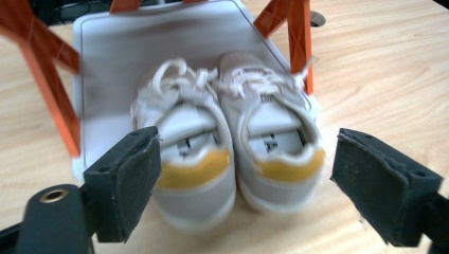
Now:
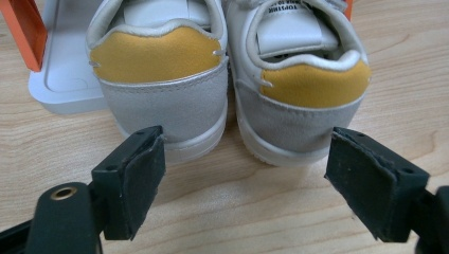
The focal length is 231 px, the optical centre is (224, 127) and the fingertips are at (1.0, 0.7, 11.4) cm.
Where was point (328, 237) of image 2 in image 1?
out of view
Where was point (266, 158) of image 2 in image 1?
[263, 209]
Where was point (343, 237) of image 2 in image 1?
out of view
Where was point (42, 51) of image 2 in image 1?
[79, 138]
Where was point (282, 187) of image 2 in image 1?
[277, 229]
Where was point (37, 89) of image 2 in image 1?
[80, 172]
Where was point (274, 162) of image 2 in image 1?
[269, 212]
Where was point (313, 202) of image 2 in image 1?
[302, 236]
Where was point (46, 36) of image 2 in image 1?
[79, 125]
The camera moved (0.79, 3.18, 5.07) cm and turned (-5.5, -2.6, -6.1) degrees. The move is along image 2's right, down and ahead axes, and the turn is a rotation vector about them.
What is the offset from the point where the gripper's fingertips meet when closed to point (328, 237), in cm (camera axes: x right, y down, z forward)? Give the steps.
Same point in image 1: out of view, so can't triangulate
Estimated depth ≈ 12.6 cm
Right of the camera = (x - centre x) · depth / focal length = (328 - 224) · 12.6 / 231 = 5.7 cm
Down from the camera = (y - centre y) · depth / focal length = (237 - 127) · 12.6 / 231 = 6.0 cm
From the fingertips = (right, down, depth) - fingertips = (5.7, 6.0, 12.6) - (1.0, 0.7, 11.4) = (4.7, 5.3, 1.2) cm
Between the fingers? no
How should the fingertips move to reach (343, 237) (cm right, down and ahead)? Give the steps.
Same point in image 1: out of view, so can't triangulate
Estimated depth ≈ 12.6 cm
Right of the camera = (x - centre x) · depth / focal length = (343 - 224) · 12.6 / 231 = 6.5 cm
Down from the camera = (y - centre y) · depth / focal length = (237 - 127) · 12.6 / 231 = 6.0 cm
From the fingertips = (right, down, depth) - fingertips = (6.5, 6.0, 12.6) - (1.0, 0.7, 11.4) = (5.5, 5.3, 1.2) cm
Between the fingers? no
